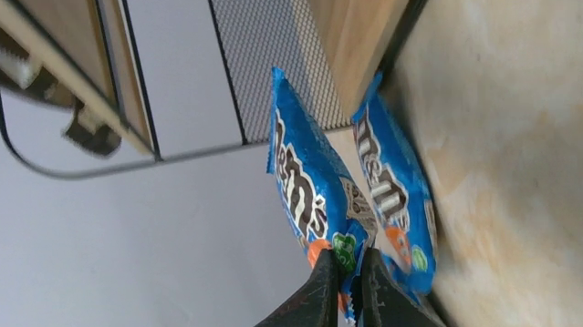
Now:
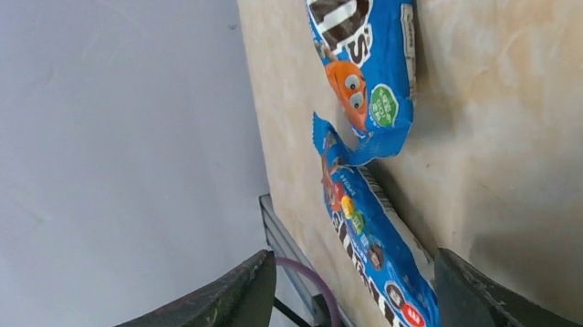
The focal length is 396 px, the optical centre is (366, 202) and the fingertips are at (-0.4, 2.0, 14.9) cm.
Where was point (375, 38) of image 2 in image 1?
[411, 219]
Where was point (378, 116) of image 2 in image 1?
[417, 264]
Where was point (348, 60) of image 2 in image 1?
[397, 228]
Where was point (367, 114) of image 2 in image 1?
[411, 261]
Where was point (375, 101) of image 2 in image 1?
[414, 256]
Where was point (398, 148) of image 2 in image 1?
[429, 285]
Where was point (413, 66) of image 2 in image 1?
[435, 236]
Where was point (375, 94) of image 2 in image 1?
[414, 251]
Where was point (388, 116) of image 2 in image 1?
[422, 265]
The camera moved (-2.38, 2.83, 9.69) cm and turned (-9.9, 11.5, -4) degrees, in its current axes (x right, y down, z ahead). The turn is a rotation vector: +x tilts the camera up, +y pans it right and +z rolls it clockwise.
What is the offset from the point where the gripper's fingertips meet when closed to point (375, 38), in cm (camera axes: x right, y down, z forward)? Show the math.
In image 1: (411, 219)
Lens distortion: small
Without the rotation = (411, 219) rotated by (9.9, -11.5, 4) degrees = (332, 150)
Disparity in y = 150 - 38 = 112 px
Pixels from centre = 150 - 202 = -52 px
Depth = (focal length * move down - pixels from centre * move ahead) / disparity = (396 * 2.83 - (-52) * 9.69) / 112 = (1120.68 - (-503.88)) / 112 = 1624.56 / 112 = 14.5 cm
Right of the camera = (x - centre x) * depth / focal length = (375 - 366) * 14.5 / 396 = 0.3 cm
Down from the camera = (y - centre y) * depth / focal length = (38 - 202) * 14.5 / 396 = -6.0 cm
Offset = (right, down, depth) - fingertips = (0.3, -6.0, 14.5) - (-0.4, 2.0, 14.9) = (0.7, -8.0, -0.4) cm
Between the fingers? no
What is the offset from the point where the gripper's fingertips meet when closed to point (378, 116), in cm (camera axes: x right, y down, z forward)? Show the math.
In image 1: (417, 264)
Lens distortion: small
Without the rotation = (417, 264) rotated by (9.9, -11.5, 4) degrees = (335, 195)
Disparity in y = 195 - 116 = 79 px
Pixels from centre = 195 - 202 = -7 px
Depth = (focal length * move down - pixels from centre * move ahead) / disparity = (396 * 2.83 - (-7) * 9.69) / 79 = (1120.68 - (-67.83)) / 79 = 1188.51 / 79 = 15.0 cm
Right of the camera = (x - centre x) * depth / focal length = (378 - 366) * 15.0 / 396 = 0.5 cm
Down from the camera = (y - centre y) * depth / focal length = (116 - 202) * 15.0 / 396 = -3.3 cm
Offset = (right, down, depth) - fingertips = (0.5, -3.3, 15.0) - (-0.4, 2.0, 14.9) = (0.9, -5.3, 0.1) cm
Between the fingers? no
